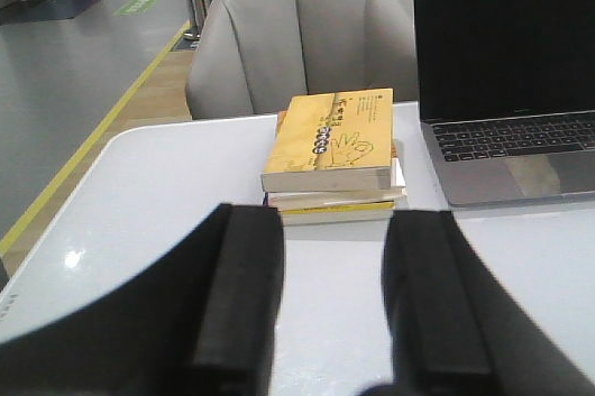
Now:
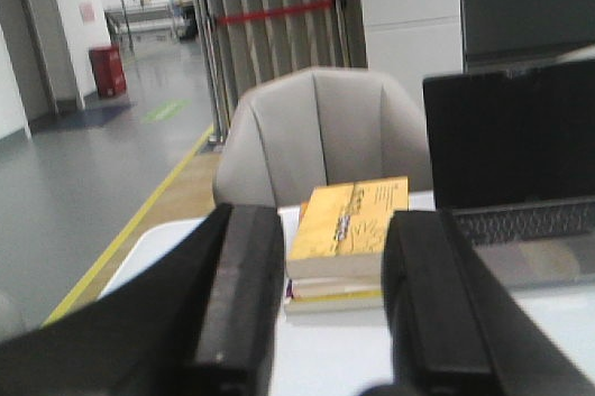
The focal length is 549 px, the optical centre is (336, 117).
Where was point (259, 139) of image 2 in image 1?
[235, 40]
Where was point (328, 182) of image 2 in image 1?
[308, 88]
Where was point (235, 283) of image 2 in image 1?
on the gripper
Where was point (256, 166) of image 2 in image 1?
[232, 68]
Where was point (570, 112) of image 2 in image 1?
[570, 20]
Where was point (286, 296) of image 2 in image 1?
hidden
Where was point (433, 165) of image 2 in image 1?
[420, 73]
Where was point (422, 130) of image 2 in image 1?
[410, 36]
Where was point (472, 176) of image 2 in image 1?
[460, 86]
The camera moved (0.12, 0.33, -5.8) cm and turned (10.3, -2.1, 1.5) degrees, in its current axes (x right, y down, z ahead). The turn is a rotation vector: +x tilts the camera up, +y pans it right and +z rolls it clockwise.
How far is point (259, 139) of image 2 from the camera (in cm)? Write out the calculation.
Same point in image 1: (235, 40)
Lens distortion: small
With the camera's turn undone = (235, 40) rotated by (-10.3, 2.1, -1.5) degrees = (256, 142)
Disparity in x = 256 - 259 = -3 px, too small to triangulate
Depth by eye ≈ 117.7 cm
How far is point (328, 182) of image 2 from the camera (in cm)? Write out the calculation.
Same point in image 1: (308, 88)
Lens distortion: small
With the camera's turn undone = (308, 88) rotated by (-10.3, 2.1, -1.5) degrees = (329, 188)
Disparity in y = 188 - 182 = 6 px, too small to triangulate
Depth by eye ≈ 123.9 cm
